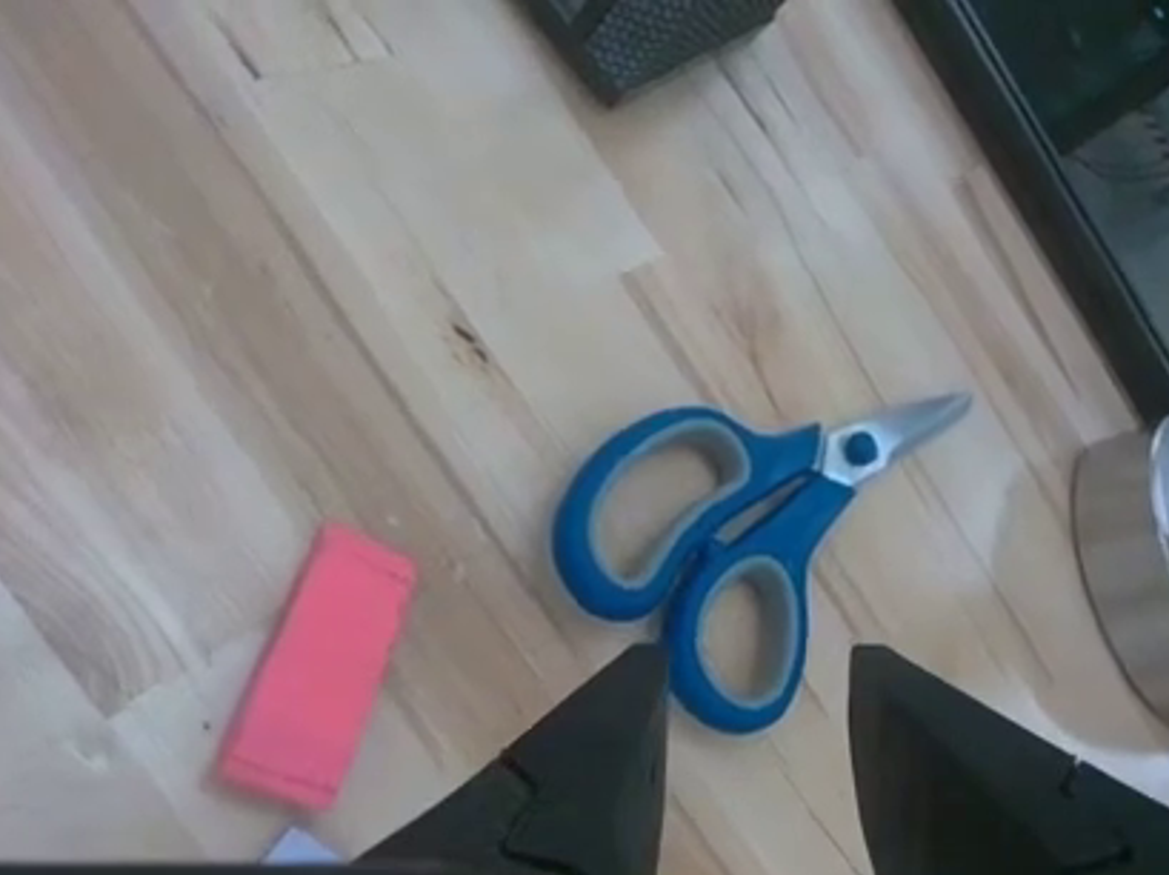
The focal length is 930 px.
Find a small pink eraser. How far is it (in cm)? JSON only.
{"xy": [298, 730], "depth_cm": 15.5}
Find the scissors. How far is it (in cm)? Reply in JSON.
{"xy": [804, 467], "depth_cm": 25.2}
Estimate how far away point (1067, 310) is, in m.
0.41
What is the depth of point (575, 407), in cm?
22.3
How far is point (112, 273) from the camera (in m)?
0.17
